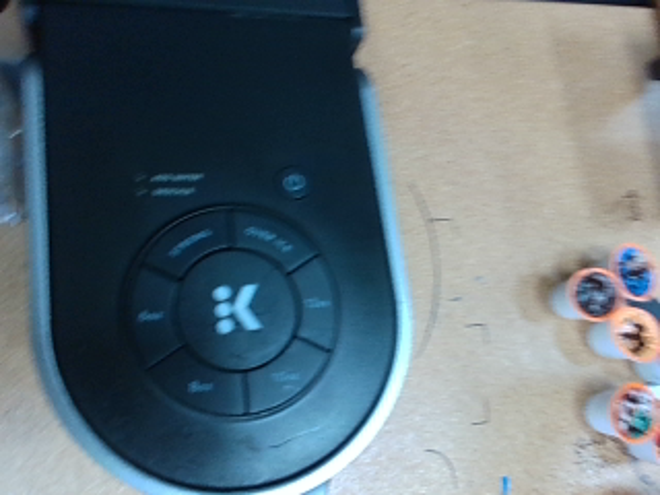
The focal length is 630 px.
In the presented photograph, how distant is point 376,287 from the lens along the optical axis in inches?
8.56

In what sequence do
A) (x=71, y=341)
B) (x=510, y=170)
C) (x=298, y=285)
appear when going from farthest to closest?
1. (x=510, y=170)
2. (x=298, y=285)
3. (x=71, y=341)

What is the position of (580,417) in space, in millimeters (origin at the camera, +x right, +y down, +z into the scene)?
(217, 154, 575)

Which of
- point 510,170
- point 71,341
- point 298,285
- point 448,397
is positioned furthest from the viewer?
point 510,170

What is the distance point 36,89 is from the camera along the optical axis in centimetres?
20.2

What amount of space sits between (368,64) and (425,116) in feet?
0.239

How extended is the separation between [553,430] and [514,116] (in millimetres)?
301

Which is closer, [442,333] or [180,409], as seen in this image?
[180,409]

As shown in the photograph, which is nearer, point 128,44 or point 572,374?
point 128,44

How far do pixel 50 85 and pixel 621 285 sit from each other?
526 mm

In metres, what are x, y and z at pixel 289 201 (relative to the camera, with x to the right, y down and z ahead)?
(-0.017, -0.016, 0.216)

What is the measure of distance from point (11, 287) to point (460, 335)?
36.3 cm

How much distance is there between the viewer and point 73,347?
0.186 meters

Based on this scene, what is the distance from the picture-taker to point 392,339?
0.703ft

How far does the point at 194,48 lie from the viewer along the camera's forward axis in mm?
221

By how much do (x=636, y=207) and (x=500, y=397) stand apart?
25.3 cm

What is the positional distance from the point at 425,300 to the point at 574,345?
152 millimetres

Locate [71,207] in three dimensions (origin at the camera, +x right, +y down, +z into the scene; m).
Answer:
(-0.083, -0.012, 0.196)

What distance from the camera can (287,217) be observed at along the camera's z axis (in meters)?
0.214

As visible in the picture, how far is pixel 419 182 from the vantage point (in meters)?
0.583

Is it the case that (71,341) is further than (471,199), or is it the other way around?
(471,199)

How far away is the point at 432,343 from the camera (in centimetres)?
55.0

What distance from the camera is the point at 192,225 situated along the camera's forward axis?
0.204m
